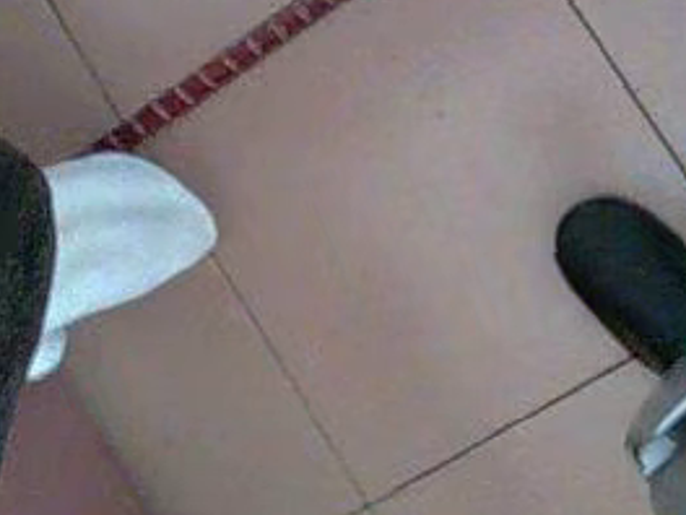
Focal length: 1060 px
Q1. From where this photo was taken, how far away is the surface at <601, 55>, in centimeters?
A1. 65.5 cm

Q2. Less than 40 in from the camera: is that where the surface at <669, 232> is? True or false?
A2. true

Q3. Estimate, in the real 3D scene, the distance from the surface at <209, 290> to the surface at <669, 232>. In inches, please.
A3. 12.2 in

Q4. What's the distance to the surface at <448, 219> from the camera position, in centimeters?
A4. 70.0 cm

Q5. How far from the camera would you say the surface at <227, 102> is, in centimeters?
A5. 71.8 cm

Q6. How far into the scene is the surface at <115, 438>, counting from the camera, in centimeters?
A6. 74.3 cm

